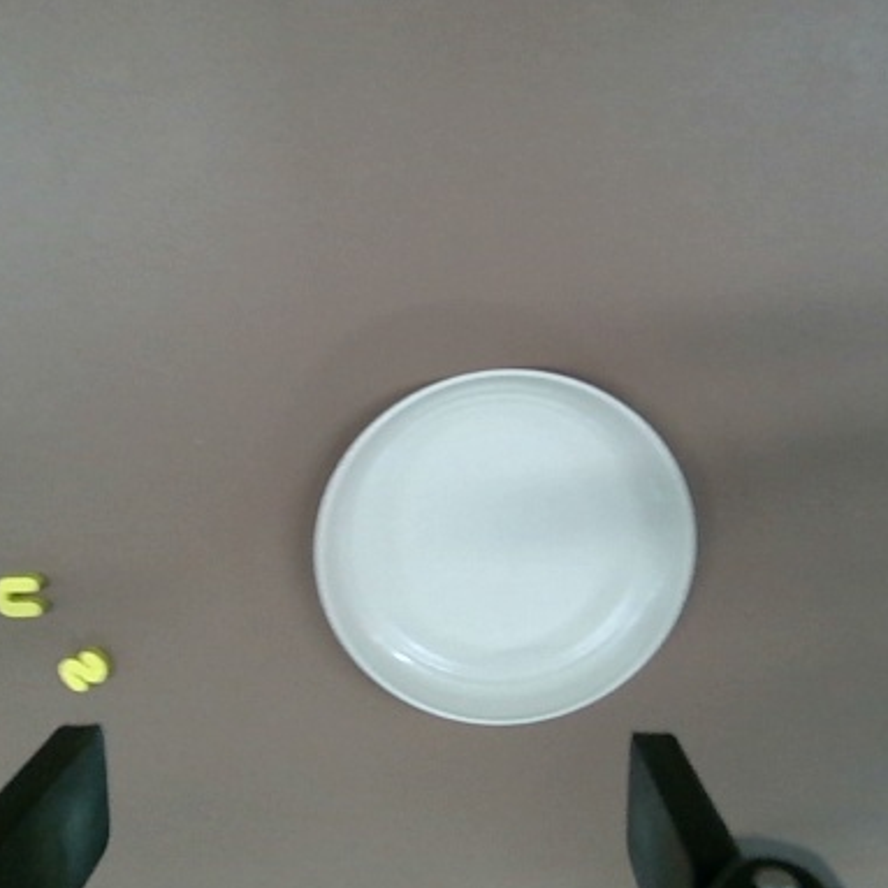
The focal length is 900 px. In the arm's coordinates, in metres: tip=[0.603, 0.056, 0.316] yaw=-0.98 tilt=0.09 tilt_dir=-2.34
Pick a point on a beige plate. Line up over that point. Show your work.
Beige plate: at (506, 546)
Where the gripper would land: (396, 425)
Offset right in the picture ≈ 0.059 m
Offset up in the picture ≈ -0.071 m
Picture right, in the arm's axes = (cos(yaw), sin(yaw)) = (cos(-0.98), sin(-0.98)) = (0.557, -0.830)
Picture up, in the arm's axes = (-sin(yaw), cos(yaw)) = (0.830, 0.557)
Move = offset right × picture right + offset up × picture up = 0.059 × (0.557, -0.830) + (-0.071) × (0.830, 0.557) = (-0.026, -0.089) m
Goal = tip + move = (0.603, 0.056) + (-0.026, -0.089) = (0.577, -0.033) m
Length of the move = √((-0.026)² + (-0.089)²) = 0.093 m
Lined up before the move (within 0.02 m)? 0.093 ≥ 0.02, so no
